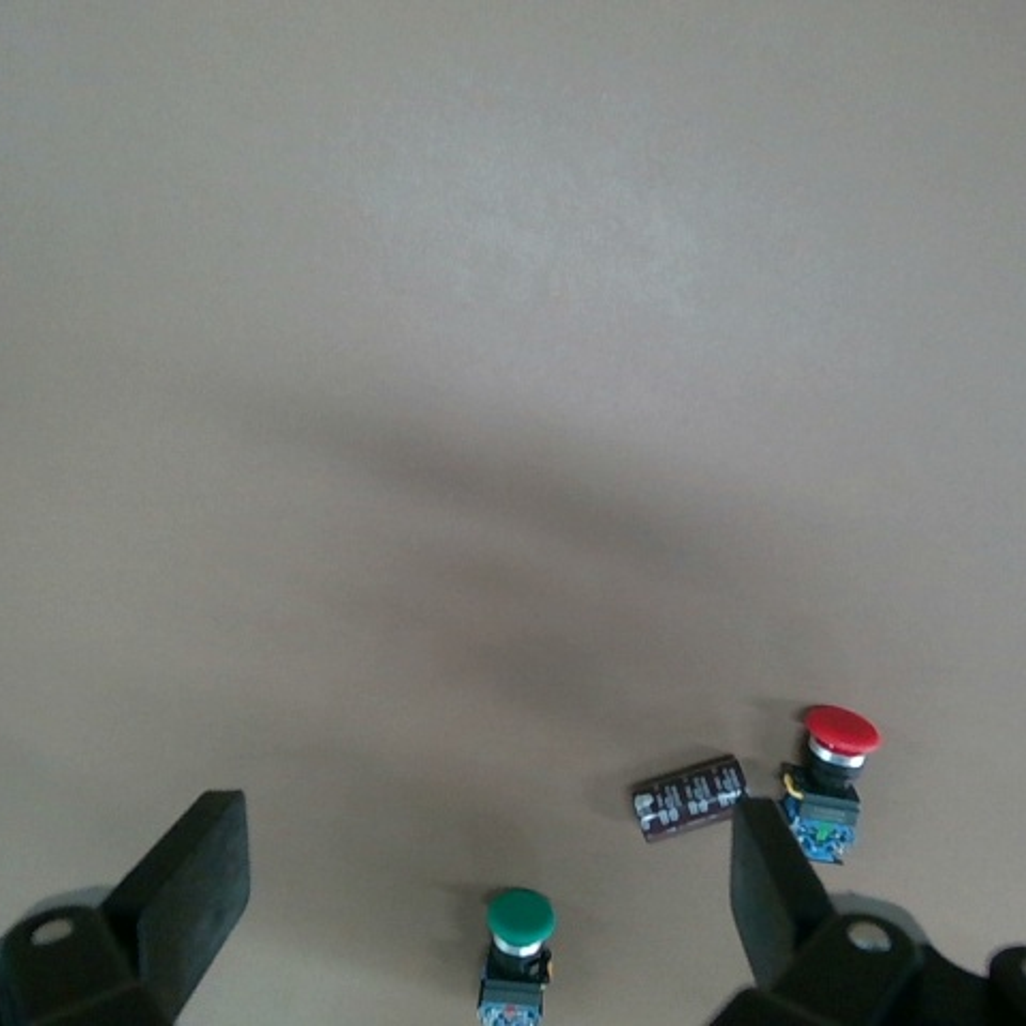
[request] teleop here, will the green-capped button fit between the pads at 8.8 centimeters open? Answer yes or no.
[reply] yes
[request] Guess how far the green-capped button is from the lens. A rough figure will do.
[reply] 46 centimeters.
